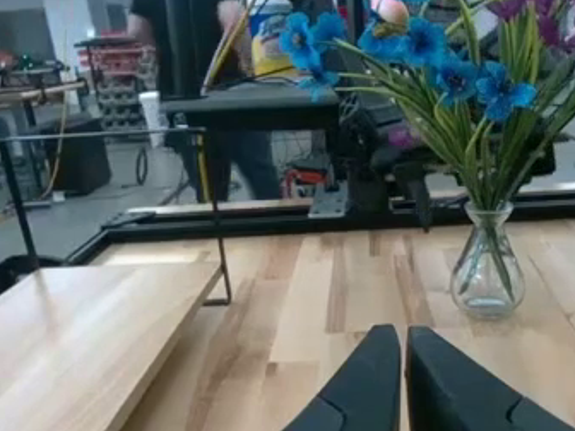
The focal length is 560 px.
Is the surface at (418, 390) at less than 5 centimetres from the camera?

no

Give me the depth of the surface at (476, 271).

52.9 centimetres

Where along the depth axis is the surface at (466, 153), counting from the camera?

48.0 centimetres

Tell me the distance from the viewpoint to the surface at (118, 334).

50.4 centimetres

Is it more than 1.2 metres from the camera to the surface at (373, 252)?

no

